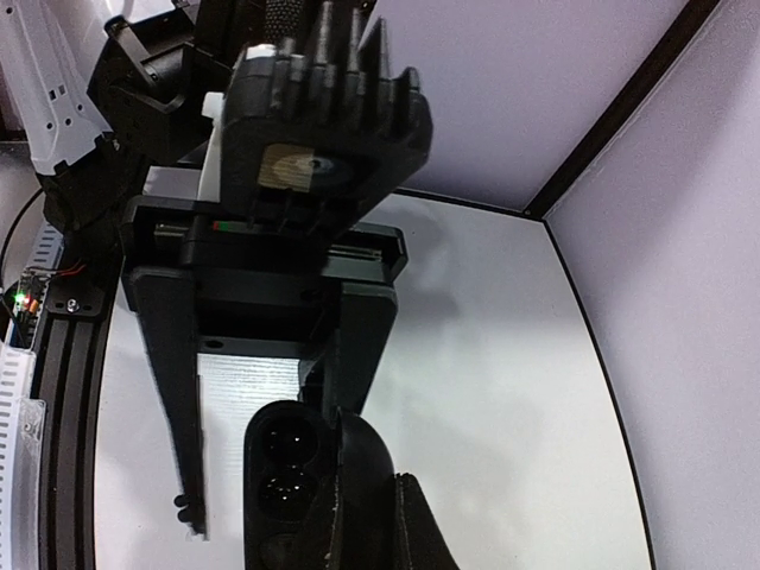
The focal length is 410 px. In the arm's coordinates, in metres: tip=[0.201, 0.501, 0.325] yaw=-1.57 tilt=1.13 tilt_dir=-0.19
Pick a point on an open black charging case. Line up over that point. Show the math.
Open black charging case: pixel (285, 469)
Where the gripper would land: (250, 526)
Error right in the image ≈ -0.019 m, ignoring height (the point only appears right of the landing spot because of the viewpoint)
Error up in the image ≈ 0.007 m
Image right, in the arm's axes = (cos(yaw), sin(yaw)) = (cos(-1.57), sin(-1.57)) = (0.001, -1.000)
Image up, in the arm's axes = (-sin(yaw), cos(yaw)) = (1.000, 0.001)
Move = error right × image right + error up × image up = -0.019 × (0.001, -1.000) + 0.007 × (1.000, 0.001) = (0.007, 0.019) m
Target = tip + move = (0.201, 0.501) + (0.007, 0.019) = (0.208, 0.520) m
Length of the move = √(0.007² + 0.019²) = 0.02025 m
Lined up before moving (within 0.02 m)? 0.02025 ≥ 0.02, so no
